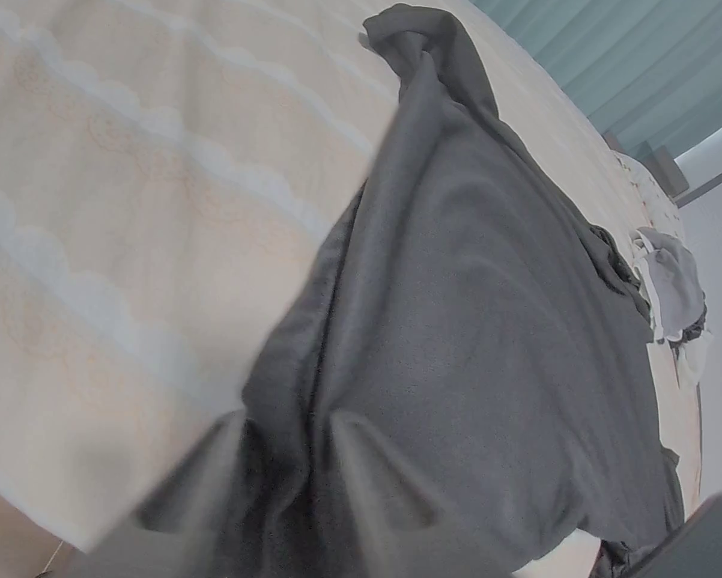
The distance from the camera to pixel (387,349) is 5.1 in.
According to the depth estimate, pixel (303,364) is 4.0 in from the camera.
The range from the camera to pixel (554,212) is 11.5 in.
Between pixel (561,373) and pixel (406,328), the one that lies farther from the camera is pixel (561,373).
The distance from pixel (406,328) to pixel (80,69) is 7.7 in.
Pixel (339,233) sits 5.3 in from the camera.
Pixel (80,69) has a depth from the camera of 3.3 in.
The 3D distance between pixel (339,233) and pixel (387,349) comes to 2.1 in.
